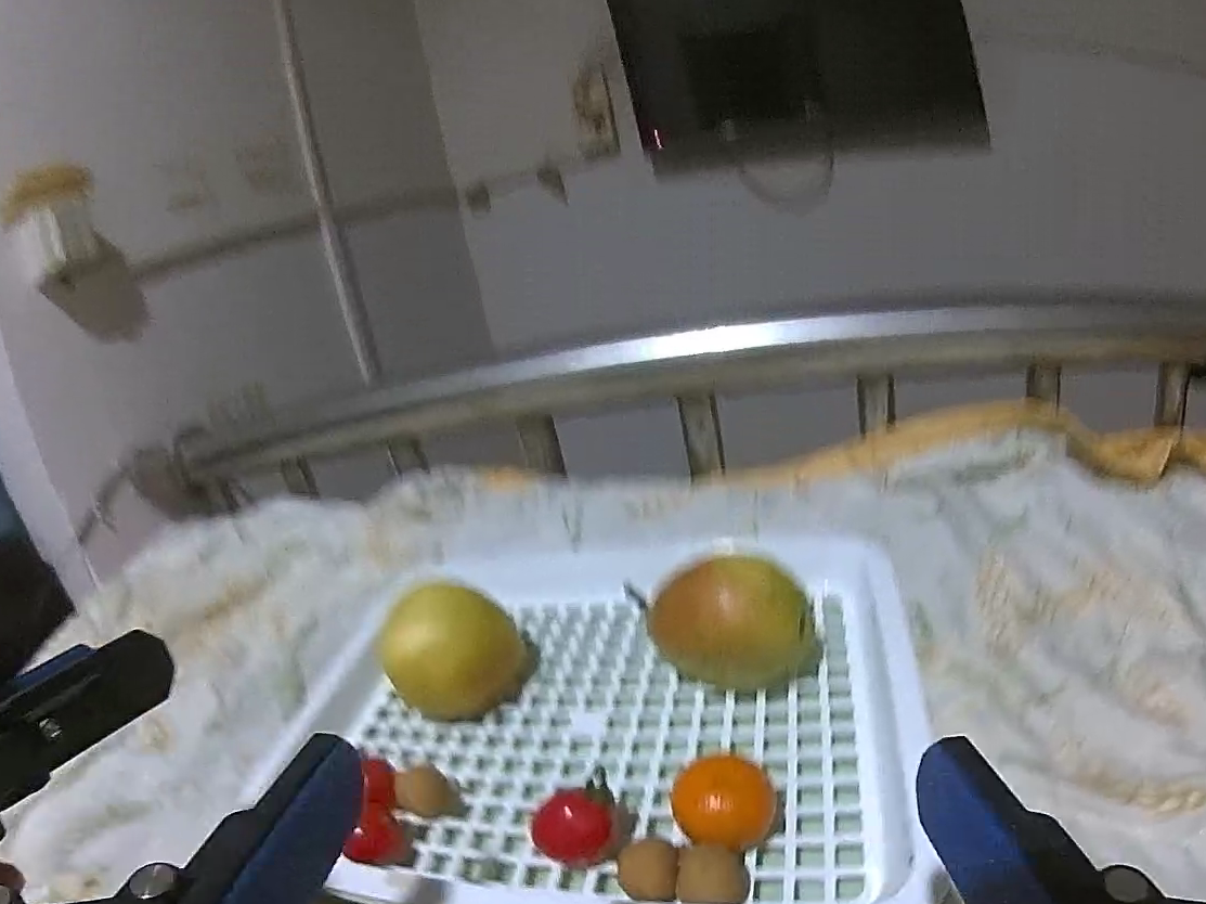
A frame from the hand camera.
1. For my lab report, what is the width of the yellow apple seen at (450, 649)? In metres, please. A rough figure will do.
0.08 metres
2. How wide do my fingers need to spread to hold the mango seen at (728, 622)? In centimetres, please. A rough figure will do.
8 centimetres
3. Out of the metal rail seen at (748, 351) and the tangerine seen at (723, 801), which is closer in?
the tangerine
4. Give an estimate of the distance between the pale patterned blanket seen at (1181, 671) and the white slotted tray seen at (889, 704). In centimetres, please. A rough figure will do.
17 centimetres
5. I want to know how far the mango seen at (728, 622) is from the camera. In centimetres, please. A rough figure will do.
30 centimetres
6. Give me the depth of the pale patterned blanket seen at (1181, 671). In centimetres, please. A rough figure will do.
25 centimetres
